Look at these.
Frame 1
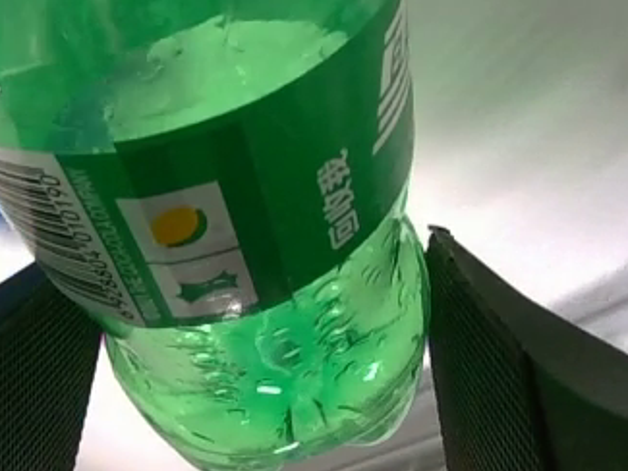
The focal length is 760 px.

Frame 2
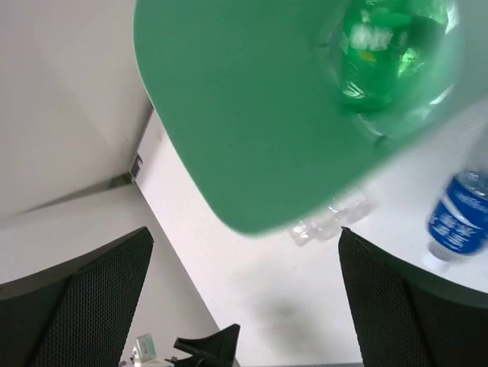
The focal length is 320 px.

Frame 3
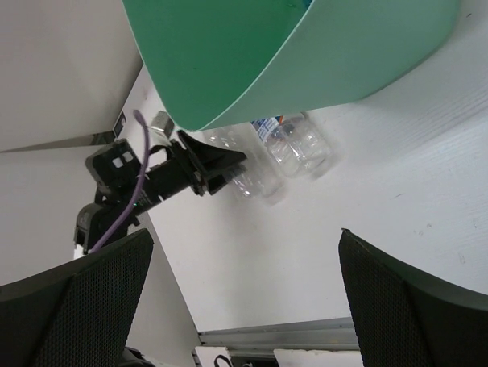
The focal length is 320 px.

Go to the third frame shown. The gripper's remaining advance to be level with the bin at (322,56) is 13.4 cm.
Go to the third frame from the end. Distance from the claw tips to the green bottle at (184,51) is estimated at 7.2 cm.
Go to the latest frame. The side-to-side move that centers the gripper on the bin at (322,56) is 5.0 cm to the right.
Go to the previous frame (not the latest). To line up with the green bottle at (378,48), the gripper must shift right.
